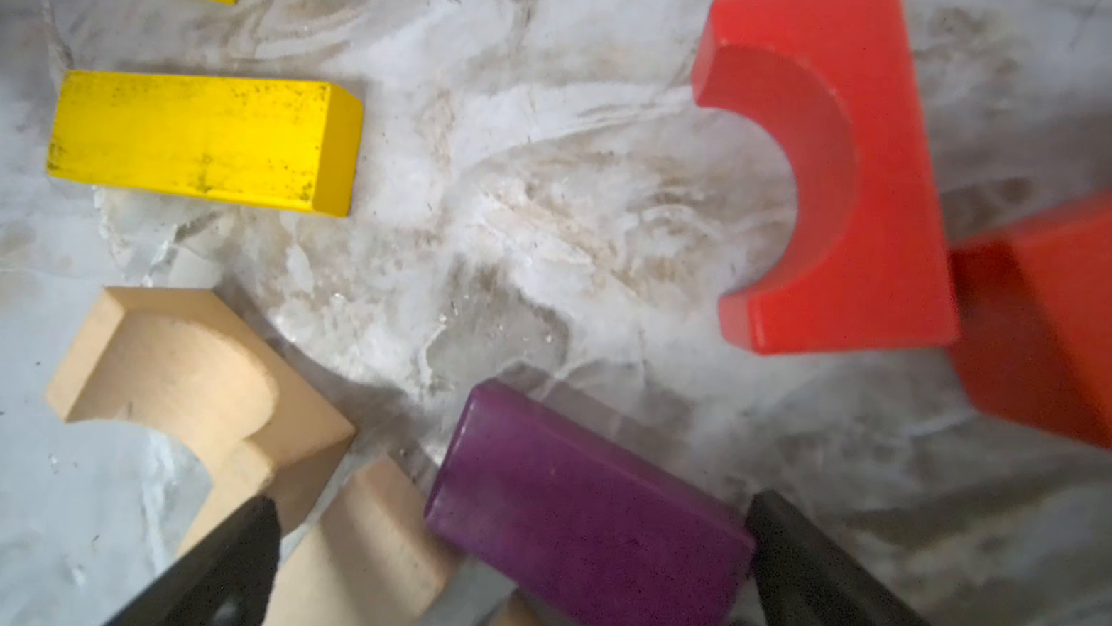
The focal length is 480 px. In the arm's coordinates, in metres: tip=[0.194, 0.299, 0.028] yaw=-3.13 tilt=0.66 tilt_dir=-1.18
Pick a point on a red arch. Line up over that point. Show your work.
Red arch: pixel (860, 157)
Spot straight below the gripper: (517, 520)
Offset right in the picture: about 0.059 m
Offset up in the picture: about 0.060 m
Picture right, in the arm's axes = (cos(yaw), sin(yaw)) = (cos(-3.13), sin(-3.13)) = (-1.000, -0.012)
Picture up, in the arm's axes = (-sin(yaw), cos(yaw)) = (0.012, -1.000)
Move = offset right * picture right + offset up * picture up = 0.059 * (-1.000, -0.012) + 0.060 * (0.012, -1.000) = (-0.058, -0.061) m
Target = tip + move = (0.194, 0.299) + (-0.058, -0.061) = (0.136, 0.238) m
Distance to move = sqrt((-0.058)^2 + (-0.061)^2) = 0.084 m
Lined up before moving (within 0.02 m)? 0.084 >= 0.02, so no
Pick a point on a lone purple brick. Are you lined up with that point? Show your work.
Lone purple brick: pixel (586, 533)
Spot straight below the gripper: (517, 520)
Offset right in the picture: about 0.014 m
Offset up in the picture: about 0.000 m
Picture right, in the arm's axes = (cos(yaw), sin(yaw)) = (cos(-3.13), sin(-3.13)) = (-1.000, -0.012)
Picture up, in the arm's axes = (-sin(yaw), cos(yaw)) = (0.012, -1.000)
Move = offset right * picture right + offset up * picture up = 0.014 * (-1.000, -0.012) + 0.000 * (0.012, -1.000) = (-0.014, 0.000) m
Target = tip + move = (0.194, 0.299) + (-0.014, 0.000) = (0.180, 0.299) m
Distance to move = sqrt((-0.014)^2 + 0.000^2) = 0.014 m
Lined up (within 0.02 m)? 0.014 < 0.02, so yes
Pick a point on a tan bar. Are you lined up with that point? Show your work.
Tan bar: pixel (359, 569)
Spot straight below the gripper: (517, 520)
Offset right in the picture: about -0.034 m
Offset up in the picture: about -0.013 m
Picture right, in the arm's axes = (cos(yaw), sin(yaw)) = (cos(-3.13), sin(-3.13)) = (-1.000, -0.012)
Picture up, in the arm's axes = (-sin(yaw), cos(yaw)) = (0.012, -1.000)
Move = offset right * picture right + offset up * picture up = -0.034 * (-1.000, -0.012) + (-0.013) * (0.012, -1.000) = (0.034, 0.013) m
Target = tip + move = (0.194, 0.299) + (0.034, 0.013) = (0.228, 0.312) m
Distance to move = sqrt(0.034^2 + 0.013^2) = 0.036 m
Lined up (within 0.02 m)? 0.036 >= 0.02, so no
